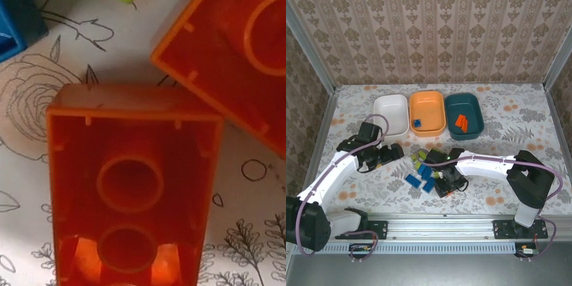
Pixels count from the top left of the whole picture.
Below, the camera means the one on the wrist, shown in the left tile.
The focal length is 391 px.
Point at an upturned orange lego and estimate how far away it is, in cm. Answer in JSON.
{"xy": [130, 219], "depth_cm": 8.2}
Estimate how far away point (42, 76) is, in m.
0.09
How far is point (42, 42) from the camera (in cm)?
8.7
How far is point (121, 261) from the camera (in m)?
0.08
